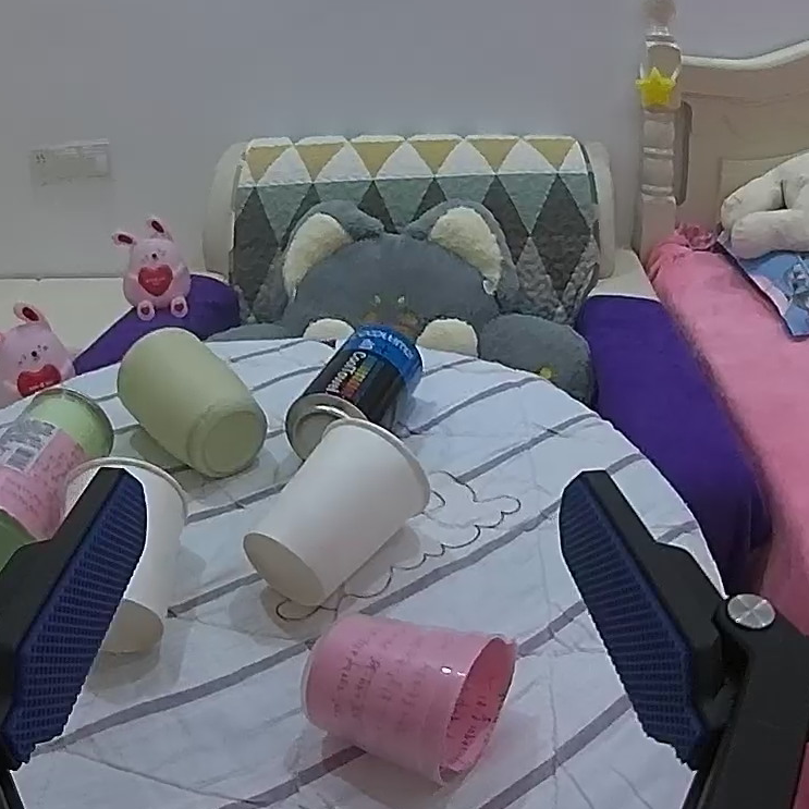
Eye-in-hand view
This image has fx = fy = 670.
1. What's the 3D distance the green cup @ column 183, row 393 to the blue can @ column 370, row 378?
They're about 0.121 m apart.
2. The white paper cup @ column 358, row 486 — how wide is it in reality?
About 0.057 m.
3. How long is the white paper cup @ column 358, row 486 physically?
I'd say 0.099 m.
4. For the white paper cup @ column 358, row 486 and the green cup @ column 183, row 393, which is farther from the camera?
That's the green cup.
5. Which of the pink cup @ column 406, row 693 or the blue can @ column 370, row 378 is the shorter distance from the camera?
Going with the pink cup.
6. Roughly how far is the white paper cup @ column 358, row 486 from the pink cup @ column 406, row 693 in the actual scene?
roughly 0.127 m
